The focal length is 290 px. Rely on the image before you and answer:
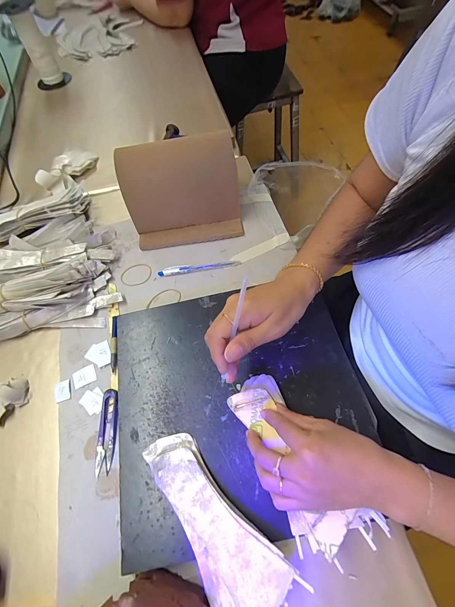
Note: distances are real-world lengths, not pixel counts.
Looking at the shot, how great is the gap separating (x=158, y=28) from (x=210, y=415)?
1180 mm

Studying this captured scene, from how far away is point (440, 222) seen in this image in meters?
0.206

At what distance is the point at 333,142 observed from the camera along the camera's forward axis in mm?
1688

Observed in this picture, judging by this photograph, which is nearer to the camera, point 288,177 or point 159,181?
point 159,181

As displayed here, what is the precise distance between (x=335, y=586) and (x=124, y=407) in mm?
299

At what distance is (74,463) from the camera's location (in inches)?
14.49

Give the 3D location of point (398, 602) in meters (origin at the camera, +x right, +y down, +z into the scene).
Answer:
(0.171, 0.299, 0.289)

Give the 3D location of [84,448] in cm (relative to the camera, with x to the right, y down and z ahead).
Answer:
(-18.4, 18.7, 37.3)

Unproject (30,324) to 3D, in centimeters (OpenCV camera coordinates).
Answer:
(-30.6, 3.2, 45.0)

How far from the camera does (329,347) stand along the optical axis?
38.6cm

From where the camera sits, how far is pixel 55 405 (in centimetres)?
40.3

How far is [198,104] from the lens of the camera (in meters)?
1.018

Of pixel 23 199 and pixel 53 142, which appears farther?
pixel 53 142

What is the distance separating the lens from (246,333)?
10.97 inches

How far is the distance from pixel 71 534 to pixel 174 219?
0.459m

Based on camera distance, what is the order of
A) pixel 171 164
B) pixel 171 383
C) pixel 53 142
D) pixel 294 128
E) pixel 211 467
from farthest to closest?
pixel 294 128
pixel 53 142
pixel 171 164
pixel 171 383
pixel 211 467

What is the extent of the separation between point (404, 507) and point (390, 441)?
0.153 metres

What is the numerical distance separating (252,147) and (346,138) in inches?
22.94

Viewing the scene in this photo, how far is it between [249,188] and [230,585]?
0.560 metres

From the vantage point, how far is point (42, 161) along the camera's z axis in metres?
0.676

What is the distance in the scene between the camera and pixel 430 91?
0.210 m

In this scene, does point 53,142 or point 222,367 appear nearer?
point 222,367

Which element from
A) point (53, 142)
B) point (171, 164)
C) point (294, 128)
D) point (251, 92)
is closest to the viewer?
point (171, 164)
